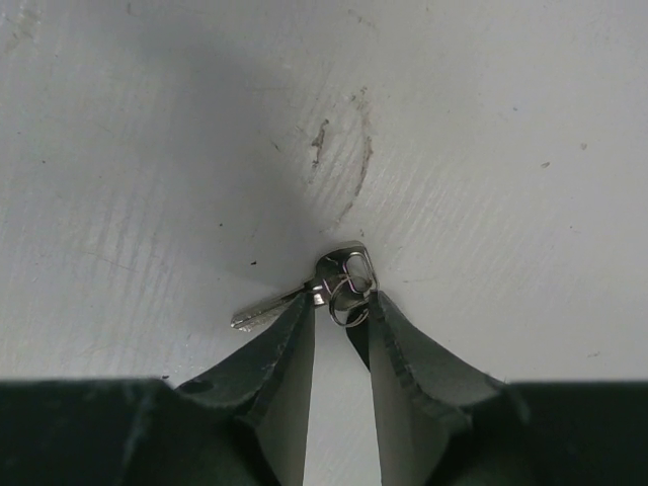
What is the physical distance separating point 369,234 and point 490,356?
0.086m

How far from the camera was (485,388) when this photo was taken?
2.76 inches

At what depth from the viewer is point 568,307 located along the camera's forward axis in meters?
0.187

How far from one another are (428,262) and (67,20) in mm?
129

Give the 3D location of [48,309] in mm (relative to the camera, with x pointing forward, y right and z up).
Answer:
(134, -83, -20)

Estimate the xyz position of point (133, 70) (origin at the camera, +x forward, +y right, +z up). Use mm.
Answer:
(116, -50, 45)

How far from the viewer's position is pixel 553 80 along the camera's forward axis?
0.475 feet

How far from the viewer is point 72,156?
12.0cm

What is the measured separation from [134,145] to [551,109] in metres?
0.136

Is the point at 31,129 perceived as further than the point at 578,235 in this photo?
No

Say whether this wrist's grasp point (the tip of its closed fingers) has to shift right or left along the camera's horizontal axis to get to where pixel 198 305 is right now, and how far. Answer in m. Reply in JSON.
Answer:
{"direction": "left", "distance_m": 0.047}

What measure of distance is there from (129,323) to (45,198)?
0.045 m

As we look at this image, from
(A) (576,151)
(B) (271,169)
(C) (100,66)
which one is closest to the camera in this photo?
(C) (100,66)

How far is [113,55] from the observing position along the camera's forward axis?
0.114 metres

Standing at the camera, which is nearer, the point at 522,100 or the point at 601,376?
the point at 522,100

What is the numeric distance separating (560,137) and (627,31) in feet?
0.131

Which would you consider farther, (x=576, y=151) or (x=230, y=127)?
(x=576, y=151)

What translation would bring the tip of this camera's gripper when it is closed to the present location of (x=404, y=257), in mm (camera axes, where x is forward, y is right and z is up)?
(8, 24, 14)

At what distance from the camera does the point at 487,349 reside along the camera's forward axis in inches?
7.26

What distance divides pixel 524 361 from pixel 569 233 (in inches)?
2.45

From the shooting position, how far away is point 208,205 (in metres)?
0.134

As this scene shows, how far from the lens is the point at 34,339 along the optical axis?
13.7cm

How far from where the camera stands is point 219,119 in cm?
12.6

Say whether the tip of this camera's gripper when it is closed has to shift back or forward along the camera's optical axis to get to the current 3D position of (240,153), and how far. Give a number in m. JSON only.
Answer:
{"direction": "back", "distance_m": 0.019}

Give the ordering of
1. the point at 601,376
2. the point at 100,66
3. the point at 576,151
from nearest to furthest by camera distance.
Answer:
the point at 100,66 → the point at 576,151 → the point at 601,376

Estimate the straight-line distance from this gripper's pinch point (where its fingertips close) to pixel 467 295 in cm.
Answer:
5.6

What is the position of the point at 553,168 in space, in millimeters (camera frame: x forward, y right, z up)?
(158, 85, 28)
